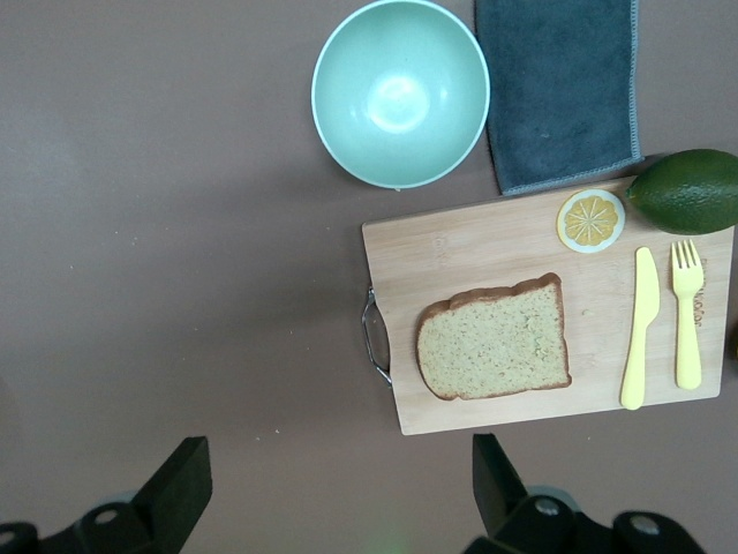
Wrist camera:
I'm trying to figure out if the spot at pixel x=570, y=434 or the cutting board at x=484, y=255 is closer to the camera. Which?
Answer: The cutting board at x=484, y=255.
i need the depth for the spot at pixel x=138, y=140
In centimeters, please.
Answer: About 40.0 centimeters.
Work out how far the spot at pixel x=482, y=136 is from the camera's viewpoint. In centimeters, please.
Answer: About 39.0 centimeters.
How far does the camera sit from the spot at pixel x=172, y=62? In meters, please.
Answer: About 0.377 meters.
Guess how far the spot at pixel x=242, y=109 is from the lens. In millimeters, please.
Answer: About 387 millimeters.
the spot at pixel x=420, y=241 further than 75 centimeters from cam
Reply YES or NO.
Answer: NO.
